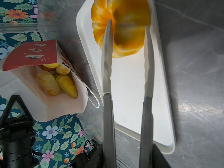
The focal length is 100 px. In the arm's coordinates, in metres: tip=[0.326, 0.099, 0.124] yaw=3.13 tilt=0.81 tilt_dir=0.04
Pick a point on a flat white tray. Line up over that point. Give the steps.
Flat white tray: pixel (129, 96)
Spot straight below the gripper: (177, 99)
Offset right in the picture ≈ -0.097 m
Offset up in the picture ≈ -0.037 m (measured parallel to the ground, though from here the point appears above the landing spot)
Picture right, in the arm's axes = (cos(yaw), sin(yaw)) = (cos(3.13), sin(3.13)) = (-1.000, 0.012)
Picture up, in the arm's axes = (-sin(yaw), cos(yaw)) = (-0.012, -1.000)
Move = offset right × picture right + offset up × picture up = -0.097 × (-1.000, 0.012) + (-0.037) × (-0.012, -1.000) = (0.097, 0.036) m
Target = tip + move = (0.326, 0.099) + (0.097, 0.036) = (0.423, 0.135) m
Distance to move = √(0.097² + 0.036²) = 0.103 m
Lined up to begin with (within 0.02 m)? 0.103 ≥ 0.02, so no
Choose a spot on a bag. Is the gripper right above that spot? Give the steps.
Bag: pixel (25, 90)
Spot straight below the gripper: (177, 99)
Offset right in the picture ≈ -0.351 m
Offset up in the picture ≈ -0.057 m (measured parallel to the ground, though from here the point appears above the landing spot)
Picture right, in the arm's axes = (cos(yaw), sin(yaw)) = (cos(3.13), sin(3.13)) = (-1.000, 0.012)
Picture up, in the arm's axes = (-sin(yaw), cos(yaw)) = (-0.012, -1.000)
Move = offset right × picture right + offset up × picture up = -0.351 × (-1.000, 0.012) + (-0.057) × (-0.012, -1.000) = (0.352, 0.053) m
Target = tip + move = (0.326, 0.099) + (0.352, 0.053) = (0.678, 0.152) m
Distance to move = √(0.352² + 0.053²) = 0.356 m
Lined up (within 0.02 m)? 0.356 ≥ 0.02, so no
